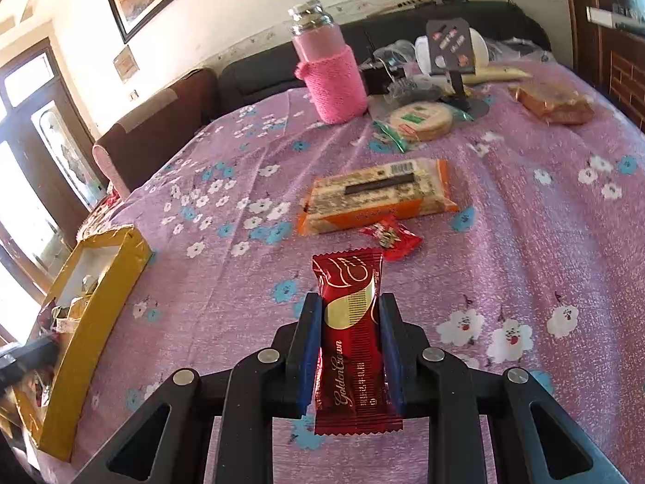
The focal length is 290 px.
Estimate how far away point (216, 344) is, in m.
0.182
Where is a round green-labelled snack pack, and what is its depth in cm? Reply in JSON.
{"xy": [421, 121], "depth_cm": 29.8}
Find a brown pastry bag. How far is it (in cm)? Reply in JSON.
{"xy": [555, 99], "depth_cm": 23.5}
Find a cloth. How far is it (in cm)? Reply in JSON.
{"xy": [548, 233], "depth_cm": 15.8}
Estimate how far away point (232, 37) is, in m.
1.452
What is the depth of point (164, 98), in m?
1.281
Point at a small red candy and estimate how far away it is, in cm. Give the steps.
Position in the image: (394, 237)
Edges: (379, 221), (408, 254)
Size in pixels = sqrt((408 - 379)^2 + (254 - 221)^2) = 44 px
Actual size ≈ 3.0 cm
Distance from the camera = focal length * actual size / size in pixels = 290 * 3.0 / 44 = 19.8 cm
